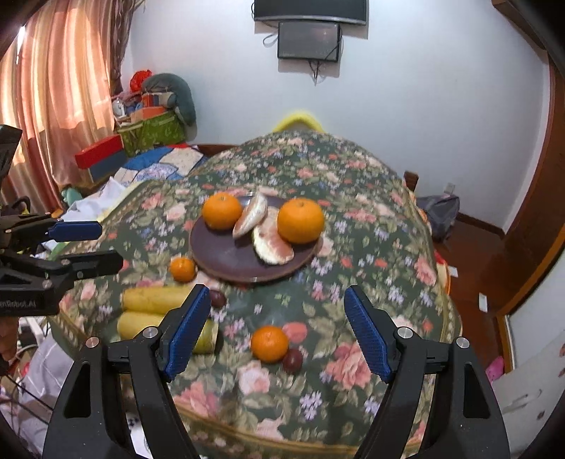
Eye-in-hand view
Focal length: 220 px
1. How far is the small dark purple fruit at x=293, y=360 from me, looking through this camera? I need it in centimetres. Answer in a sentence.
Measured from the camera, the small dark purple fruit at x=293, y=360 is 18.1 cm away.
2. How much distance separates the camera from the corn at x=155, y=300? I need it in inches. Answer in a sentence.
From the viewpoint of this photo, the corn at x=155, y=300 is 8.0 in away.
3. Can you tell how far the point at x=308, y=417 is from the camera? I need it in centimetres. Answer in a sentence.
The point at x=308, y=417 sits 14.7 cm from the camera.
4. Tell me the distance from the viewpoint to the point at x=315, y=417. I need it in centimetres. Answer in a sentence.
The range from the camera to the point at x=315, y=417 is 14.7 cm.
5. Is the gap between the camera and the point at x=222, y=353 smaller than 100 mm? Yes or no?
No.
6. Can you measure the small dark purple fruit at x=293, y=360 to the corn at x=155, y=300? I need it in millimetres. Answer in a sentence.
The segment joining the small dark purple fruit at x=293, y=360 and the corn at x=155, y=300 has a length of 156 mm.
